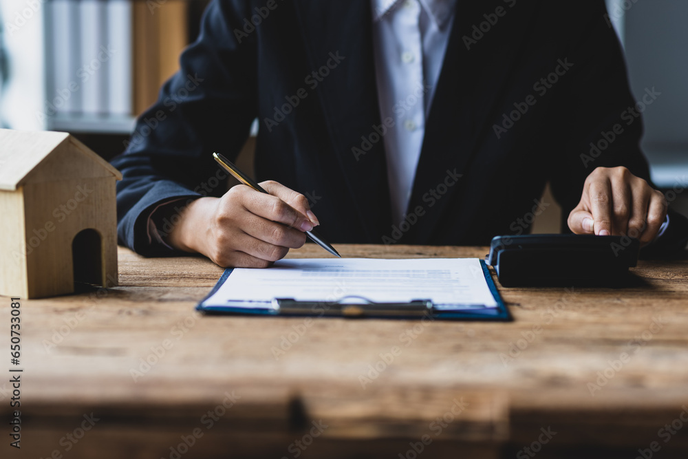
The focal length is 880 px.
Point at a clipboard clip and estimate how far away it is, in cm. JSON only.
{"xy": [353, 308], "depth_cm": 60.9}
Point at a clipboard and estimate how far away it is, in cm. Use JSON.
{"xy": [358, 307], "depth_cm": 61.1}
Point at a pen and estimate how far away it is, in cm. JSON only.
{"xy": [259, 188], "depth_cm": 76.6}
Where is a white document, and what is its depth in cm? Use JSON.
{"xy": [362, 283], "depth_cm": 67.9}
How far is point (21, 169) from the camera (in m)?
0.632
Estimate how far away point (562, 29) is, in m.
1.059
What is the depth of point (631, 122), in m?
1.036
